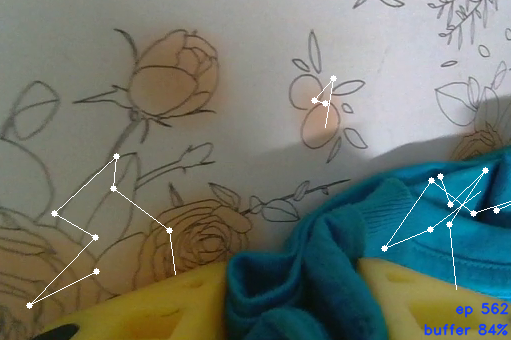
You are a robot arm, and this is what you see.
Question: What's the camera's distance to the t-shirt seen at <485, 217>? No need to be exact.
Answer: About 129 mm.

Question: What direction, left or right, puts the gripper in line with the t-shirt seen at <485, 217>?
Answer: Right.

